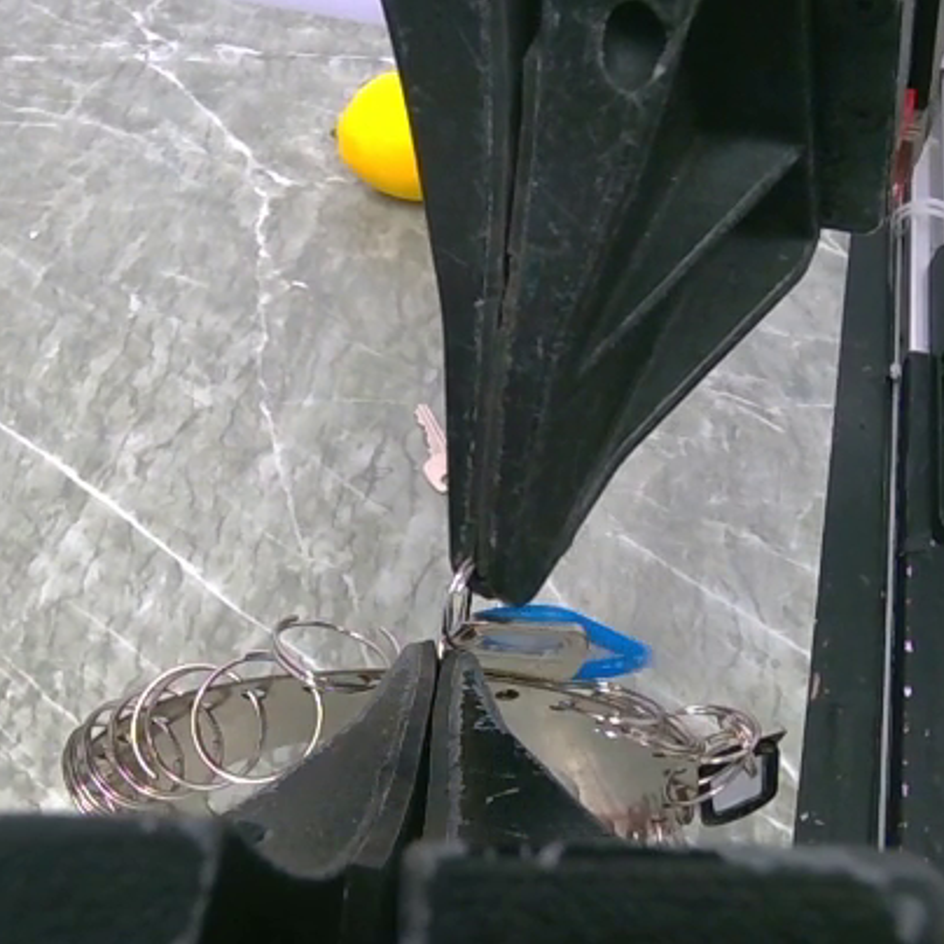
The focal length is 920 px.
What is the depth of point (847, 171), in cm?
13.6
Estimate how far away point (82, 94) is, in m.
0.57
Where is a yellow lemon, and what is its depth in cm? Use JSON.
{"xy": [372, 129], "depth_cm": 48.1}
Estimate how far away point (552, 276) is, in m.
0.11
